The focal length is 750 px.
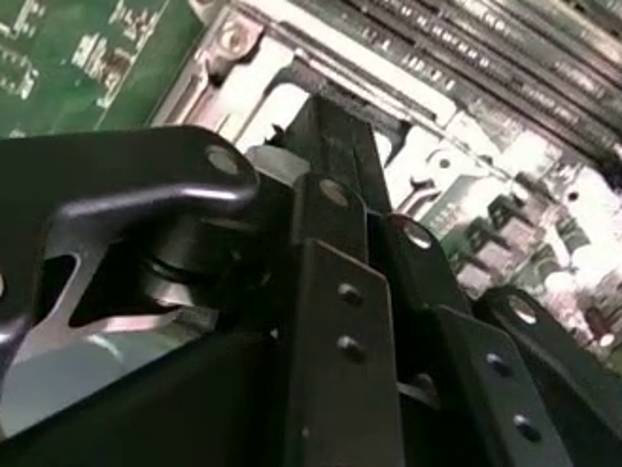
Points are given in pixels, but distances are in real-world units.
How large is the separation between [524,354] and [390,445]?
4.4cm

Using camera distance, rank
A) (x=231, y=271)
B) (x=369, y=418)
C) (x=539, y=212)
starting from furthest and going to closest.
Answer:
1. (x=539, y=212)
2. (x=231, y=271)
3. (x=369, y=418)

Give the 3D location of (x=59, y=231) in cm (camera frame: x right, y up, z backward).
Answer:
(-2.9, 0.0, -8.6)

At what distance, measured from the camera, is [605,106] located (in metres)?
0.213

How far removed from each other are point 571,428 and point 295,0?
13.1 cm

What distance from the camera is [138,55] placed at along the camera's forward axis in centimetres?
20.0

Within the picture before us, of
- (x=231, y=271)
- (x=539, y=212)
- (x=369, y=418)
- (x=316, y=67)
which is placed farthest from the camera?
(x=539, y=212)

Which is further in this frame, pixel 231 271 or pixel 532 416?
pixel 231 271

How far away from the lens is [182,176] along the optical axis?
0.339 ft

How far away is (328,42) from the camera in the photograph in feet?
0.650

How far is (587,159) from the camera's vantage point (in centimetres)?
21.9

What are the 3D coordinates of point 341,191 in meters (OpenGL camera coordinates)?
(0.005, 0.007, -0.121)

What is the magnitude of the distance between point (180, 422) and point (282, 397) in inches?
0.40

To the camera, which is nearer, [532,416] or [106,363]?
[532,416]

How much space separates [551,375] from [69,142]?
7.4 centimetres

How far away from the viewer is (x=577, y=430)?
0.103m

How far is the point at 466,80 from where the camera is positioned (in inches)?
8.03

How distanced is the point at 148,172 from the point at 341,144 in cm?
4.8

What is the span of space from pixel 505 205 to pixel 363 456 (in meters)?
0.173

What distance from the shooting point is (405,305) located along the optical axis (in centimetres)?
10.7

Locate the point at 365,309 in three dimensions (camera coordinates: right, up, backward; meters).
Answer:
(0.007, -0.009, -0.093)

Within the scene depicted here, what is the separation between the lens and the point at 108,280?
0.349ft

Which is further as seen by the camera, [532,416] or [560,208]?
[560,208]
